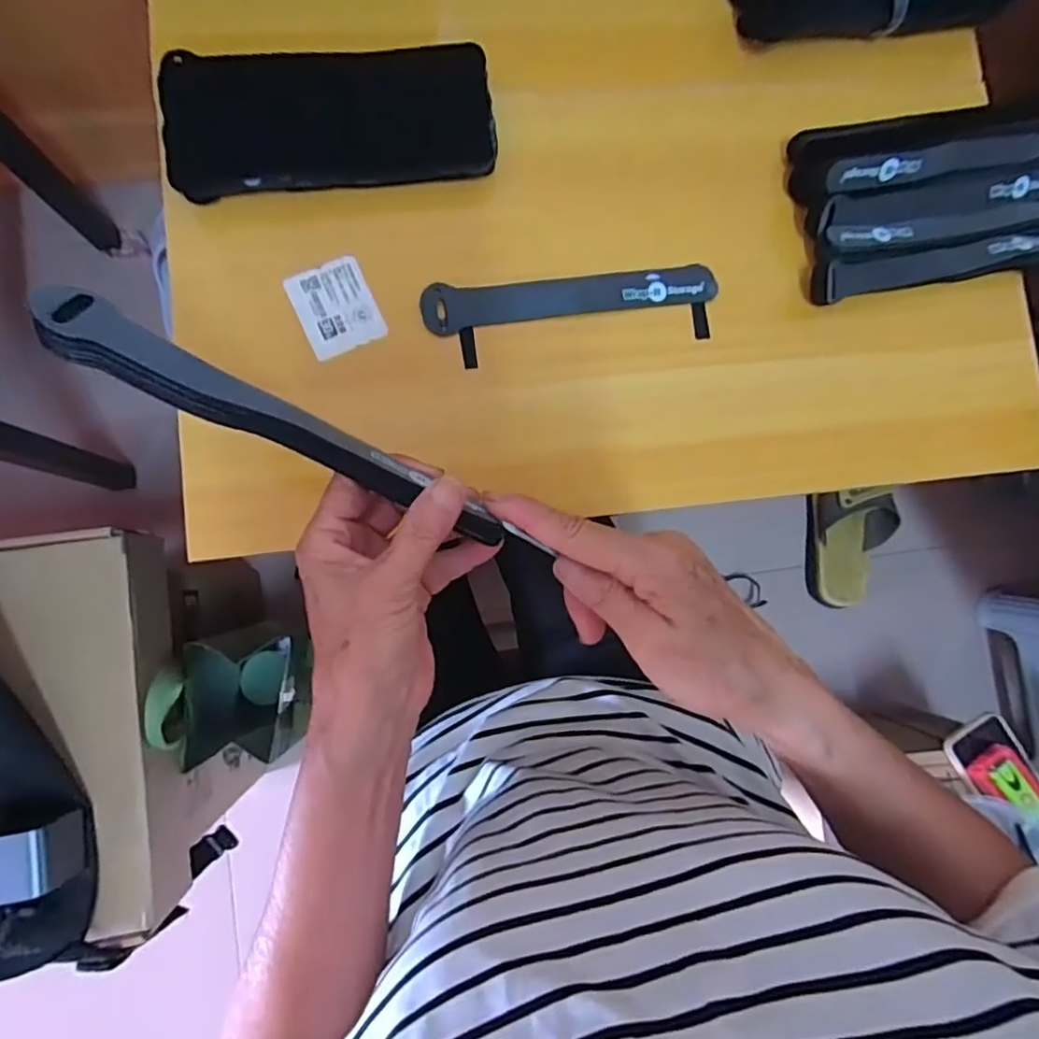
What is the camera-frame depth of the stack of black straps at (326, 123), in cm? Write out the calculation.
Edge pixels: (160, 131), (492, 101)
Physical size across the view ≈ 21.6 cm
Size in the image = √((492 − 160)² + (131 − 101)²) = 333 px
Focal length ≈ 600 px
Depth = focal length × physical size ÷ size in the image = 600 × 21.6 ÷ 333 = 38.9 cm
